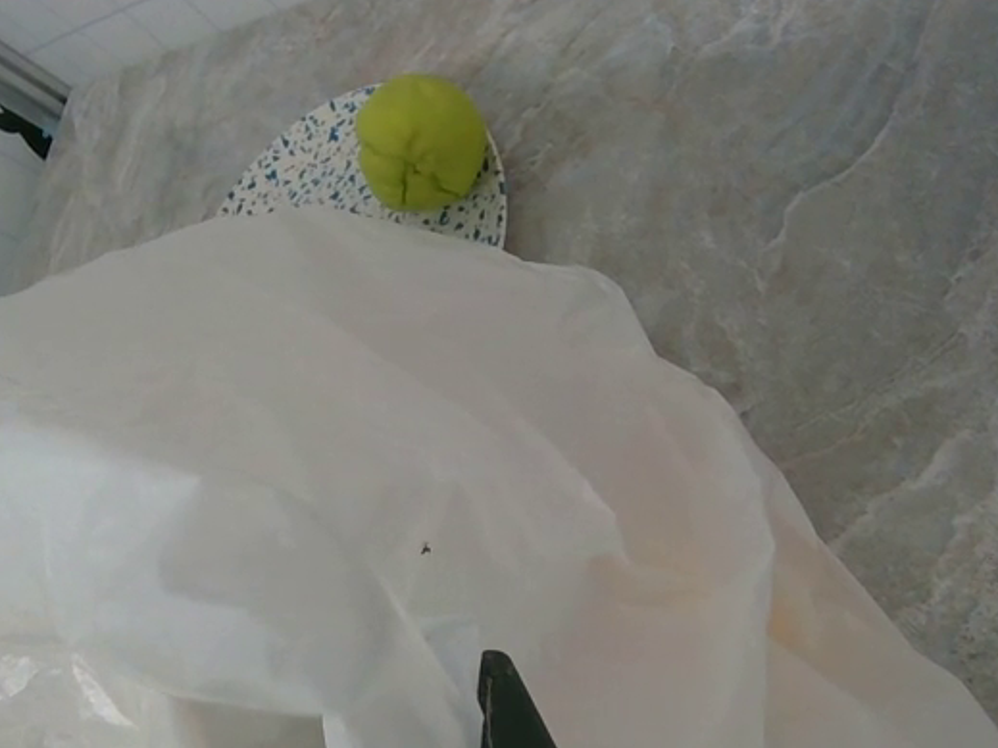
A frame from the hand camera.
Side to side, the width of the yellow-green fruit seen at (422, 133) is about 6.1 cm.
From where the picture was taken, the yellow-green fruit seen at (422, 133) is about 35.4 cm away.
